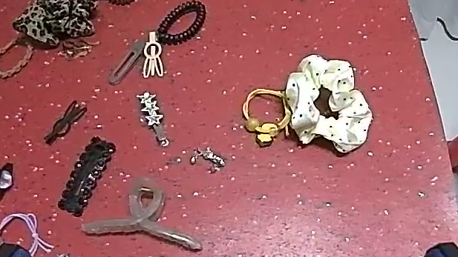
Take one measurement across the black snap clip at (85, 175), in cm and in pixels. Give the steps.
Real span ≈ 8.2 cm
Edge pixels: (66, 212), (104, 139)
Span in the image = sqrt((104 - 66)^2 + (212 - 139)^2) = 82 px
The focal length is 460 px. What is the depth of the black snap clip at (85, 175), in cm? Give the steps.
Distance = focal length * real span / span in the image = 460 * 8.2 / 82 = 46.0 cm
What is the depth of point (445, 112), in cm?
108.9
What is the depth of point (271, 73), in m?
0.479
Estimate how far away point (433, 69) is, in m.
1.142
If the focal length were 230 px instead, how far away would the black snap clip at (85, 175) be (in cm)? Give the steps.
Distance = focal length * real span / span in the image = 230 * 8.2 / 82 = 23.0 cm
